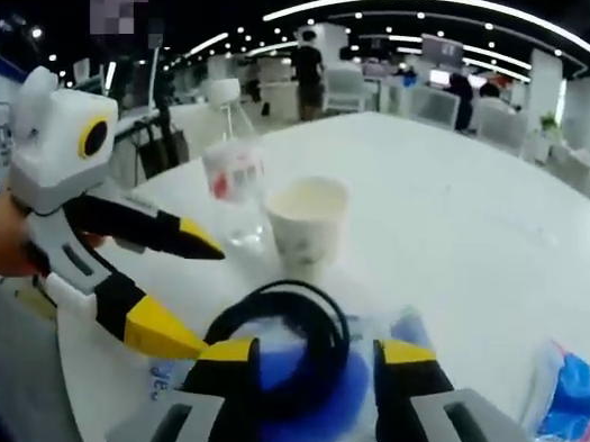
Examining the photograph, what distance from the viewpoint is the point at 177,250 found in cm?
17.7

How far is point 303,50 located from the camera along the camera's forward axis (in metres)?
2.81

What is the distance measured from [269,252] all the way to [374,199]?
0.17 meters

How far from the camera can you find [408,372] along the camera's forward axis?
0.06 m

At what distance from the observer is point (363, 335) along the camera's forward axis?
157 millimetres

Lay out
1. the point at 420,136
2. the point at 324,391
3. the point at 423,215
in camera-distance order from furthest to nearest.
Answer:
the point at 420,136
the point at 423,215
the point at 324,391

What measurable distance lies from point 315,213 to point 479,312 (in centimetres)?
17.9

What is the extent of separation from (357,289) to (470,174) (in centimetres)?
41.7

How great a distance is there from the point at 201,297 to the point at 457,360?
9.10 inches

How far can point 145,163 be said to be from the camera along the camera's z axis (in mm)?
1496

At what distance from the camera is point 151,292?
0.21 m

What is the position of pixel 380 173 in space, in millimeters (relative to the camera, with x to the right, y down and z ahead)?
(152, -87, 406)

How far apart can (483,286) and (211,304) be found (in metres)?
0.27

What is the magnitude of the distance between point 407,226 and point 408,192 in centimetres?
9.6

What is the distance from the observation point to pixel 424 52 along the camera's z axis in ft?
6.93

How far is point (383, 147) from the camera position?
1.742 ft

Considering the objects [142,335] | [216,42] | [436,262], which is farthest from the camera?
[216,42]

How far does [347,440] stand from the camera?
93 mm

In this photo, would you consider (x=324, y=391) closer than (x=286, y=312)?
Yes

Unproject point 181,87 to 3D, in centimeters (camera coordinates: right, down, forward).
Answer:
(-250.9, -292.6, 419.9)

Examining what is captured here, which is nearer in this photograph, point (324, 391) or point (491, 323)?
point (324, 391)

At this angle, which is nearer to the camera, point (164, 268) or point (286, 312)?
point (286, 312)

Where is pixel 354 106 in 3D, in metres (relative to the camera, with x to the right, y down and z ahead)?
(0.649, -1.316, 2.444)
